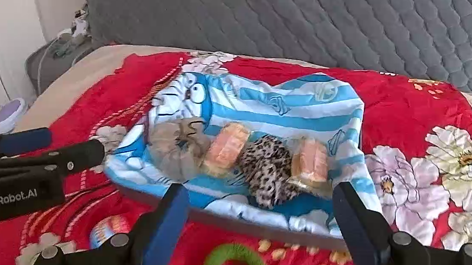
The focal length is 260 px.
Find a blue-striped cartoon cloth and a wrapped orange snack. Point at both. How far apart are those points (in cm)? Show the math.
Blue-striped cartoon cloth: pixel (286, 107), depth ≈ 39.8 cm
Wrapped orange snack: pixel (227, 149), depth ≈ 33.0 cm
Offset across the image ≈ 10.0 cm
Depth offset = 39.8 − 33.0 = 6.8 cm
Distance = √(offset across the image² + depth offset²) = √(10.0² + 6.8²) = 12.1 cm
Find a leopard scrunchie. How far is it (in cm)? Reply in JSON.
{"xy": [269, 170], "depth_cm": 28.0}
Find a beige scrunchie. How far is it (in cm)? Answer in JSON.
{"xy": [178, 147], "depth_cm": 33.4}
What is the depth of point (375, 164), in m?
0.33
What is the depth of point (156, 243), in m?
0.08
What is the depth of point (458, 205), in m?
0.26
